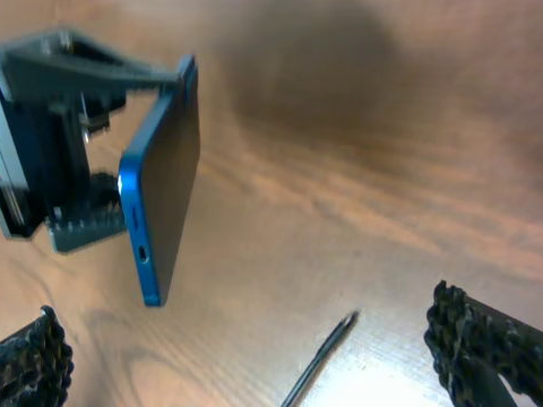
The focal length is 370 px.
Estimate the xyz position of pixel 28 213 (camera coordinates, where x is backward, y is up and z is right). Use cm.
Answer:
(-19.6, -0.6, -13.9)

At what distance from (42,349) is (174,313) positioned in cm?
29.7

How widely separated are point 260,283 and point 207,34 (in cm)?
28.8

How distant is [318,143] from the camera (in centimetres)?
30.4

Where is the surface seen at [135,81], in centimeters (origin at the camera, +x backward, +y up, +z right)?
(-16.6, 5.7, -6.4)

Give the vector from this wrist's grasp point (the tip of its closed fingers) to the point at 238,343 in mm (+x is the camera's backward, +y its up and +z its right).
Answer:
(-218, -85, -19)

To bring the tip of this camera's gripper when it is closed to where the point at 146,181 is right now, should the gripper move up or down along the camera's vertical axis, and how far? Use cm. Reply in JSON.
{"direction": "up", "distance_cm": 4.3}

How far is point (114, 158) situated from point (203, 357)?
29.4cm

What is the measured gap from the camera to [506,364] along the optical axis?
0.07m

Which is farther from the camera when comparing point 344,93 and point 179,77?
point 344,93

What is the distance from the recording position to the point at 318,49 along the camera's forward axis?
12.64 inches

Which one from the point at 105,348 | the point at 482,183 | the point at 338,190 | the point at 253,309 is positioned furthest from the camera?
the point at 105,348

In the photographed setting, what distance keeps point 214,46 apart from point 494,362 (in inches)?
15.83

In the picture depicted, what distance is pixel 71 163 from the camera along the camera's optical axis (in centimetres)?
21.7

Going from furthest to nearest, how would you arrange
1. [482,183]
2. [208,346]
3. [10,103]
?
[208,346] > [482,183] > [10,103]

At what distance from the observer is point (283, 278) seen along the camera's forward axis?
0.983ft

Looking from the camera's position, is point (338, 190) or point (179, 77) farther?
point (338, 190)

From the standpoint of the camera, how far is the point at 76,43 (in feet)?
0.59

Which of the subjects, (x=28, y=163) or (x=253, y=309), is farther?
(x=253, y=309)

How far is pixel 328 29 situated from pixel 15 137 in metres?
0.26

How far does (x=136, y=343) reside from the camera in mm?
387

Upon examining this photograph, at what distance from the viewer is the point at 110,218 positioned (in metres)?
0.21

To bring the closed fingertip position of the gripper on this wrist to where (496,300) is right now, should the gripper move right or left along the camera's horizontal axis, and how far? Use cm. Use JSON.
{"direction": "right", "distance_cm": 13.6}

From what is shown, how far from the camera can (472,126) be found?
24.4cm

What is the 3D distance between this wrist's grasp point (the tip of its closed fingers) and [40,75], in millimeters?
141

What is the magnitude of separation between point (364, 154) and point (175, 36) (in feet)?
1.01

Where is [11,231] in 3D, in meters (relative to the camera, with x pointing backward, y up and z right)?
(-0.192, -0.016, -0.146)
